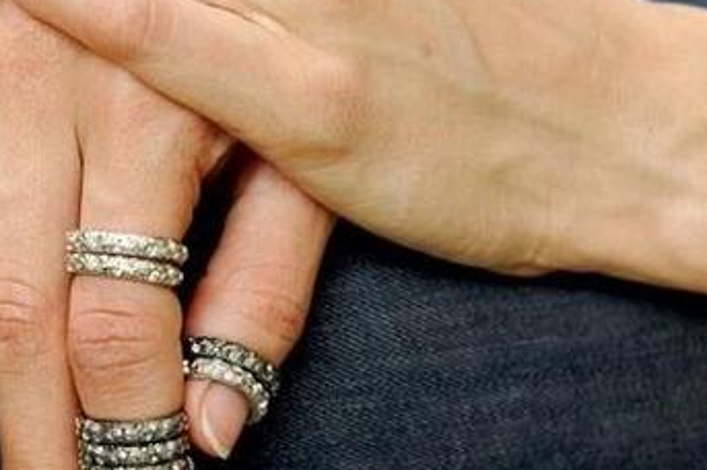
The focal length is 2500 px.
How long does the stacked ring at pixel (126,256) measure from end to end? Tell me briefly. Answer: Somewhere around 2.0 centimetres.
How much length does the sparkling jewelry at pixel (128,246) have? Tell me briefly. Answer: It's 2.0 centimetres long.
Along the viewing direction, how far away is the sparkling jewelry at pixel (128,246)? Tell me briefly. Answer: Roughly 42.5 centimetres.
